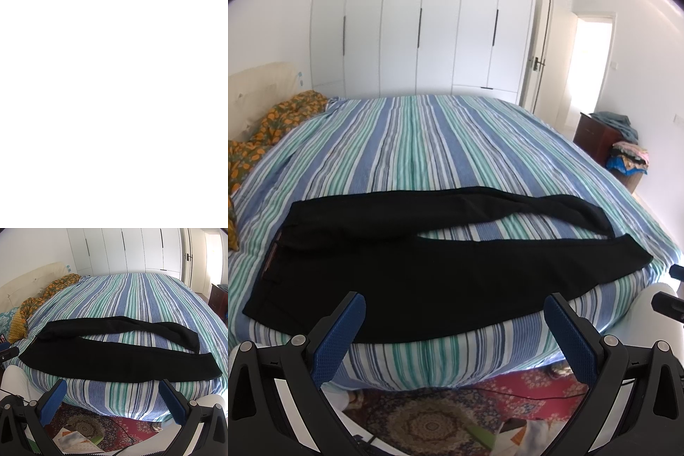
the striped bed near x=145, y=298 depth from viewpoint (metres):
0.702
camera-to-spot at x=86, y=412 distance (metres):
0.651
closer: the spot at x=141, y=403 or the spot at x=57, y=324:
spot at x=141, y=403
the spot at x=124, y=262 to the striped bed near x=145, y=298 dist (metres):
1.781
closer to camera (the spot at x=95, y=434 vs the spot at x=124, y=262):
spot at x=95, y=434
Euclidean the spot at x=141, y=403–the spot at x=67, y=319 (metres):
0.623
